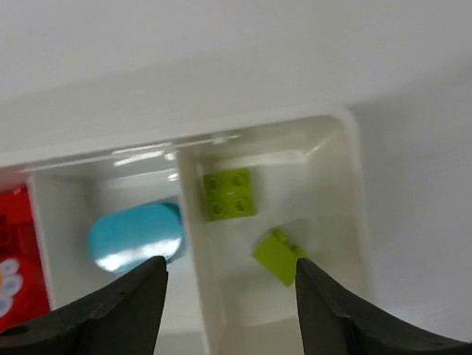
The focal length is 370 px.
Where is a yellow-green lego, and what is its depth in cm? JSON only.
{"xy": [276, 252], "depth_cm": 23.0}
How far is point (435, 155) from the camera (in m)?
0.254
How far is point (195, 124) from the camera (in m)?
0.174
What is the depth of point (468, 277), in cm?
26.0
